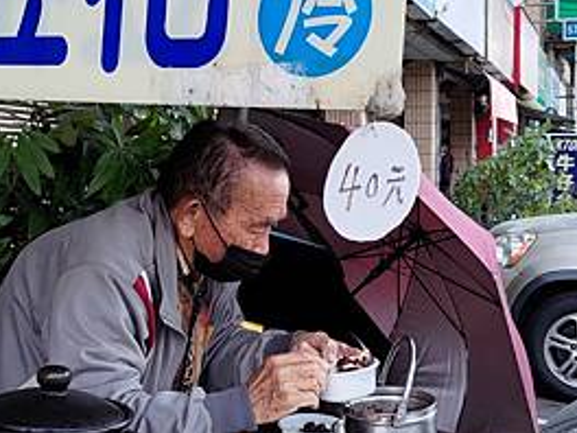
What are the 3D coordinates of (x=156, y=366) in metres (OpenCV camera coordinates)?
(-0.33, 0.38, 2.46)

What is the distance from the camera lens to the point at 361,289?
317cm

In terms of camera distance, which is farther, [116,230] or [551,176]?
[551,176]

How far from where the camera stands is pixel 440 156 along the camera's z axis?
16526mm

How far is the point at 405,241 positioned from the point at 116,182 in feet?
3.00

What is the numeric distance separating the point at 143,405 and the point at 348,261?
4.02 feet

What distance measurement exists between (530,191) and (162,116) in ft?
26.5

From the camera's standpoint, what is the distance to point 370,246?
123 inches

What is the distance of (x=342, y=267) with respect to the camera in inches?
125

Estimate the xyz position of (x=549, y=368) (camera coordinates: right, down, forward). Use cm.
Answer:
(189, 109, 714)

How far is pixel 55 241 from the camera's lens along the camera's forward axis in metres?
2.39

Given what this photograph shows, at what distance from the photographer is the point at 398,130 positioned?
1.81m

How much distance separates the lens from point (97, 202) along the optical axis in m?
3.12

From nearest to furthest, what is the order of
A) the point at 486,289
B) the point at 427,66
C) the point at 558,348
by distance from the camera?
the point at 486,289 → the point at 558,348 → the point at 427,66

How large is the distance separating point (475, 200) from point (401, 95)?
392 inches

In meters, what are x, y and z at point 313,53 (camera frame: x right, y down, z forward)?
(0.04, -0.28, 1.67)

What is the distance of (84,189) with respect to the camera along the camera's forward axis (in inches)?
123

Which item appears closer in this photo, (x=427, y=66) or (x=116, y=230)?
(x=116, y=230)

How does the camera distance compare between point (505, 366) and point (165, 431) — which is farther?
point (505, 366)

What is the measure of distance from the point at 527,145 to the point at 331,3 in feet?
32.1

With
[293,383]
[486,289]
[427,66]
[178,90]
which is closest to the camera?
[178,90]

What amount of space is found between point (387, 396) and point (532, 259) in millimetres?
5352

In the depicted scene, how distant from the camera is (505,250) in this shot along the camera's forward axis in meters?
7.59
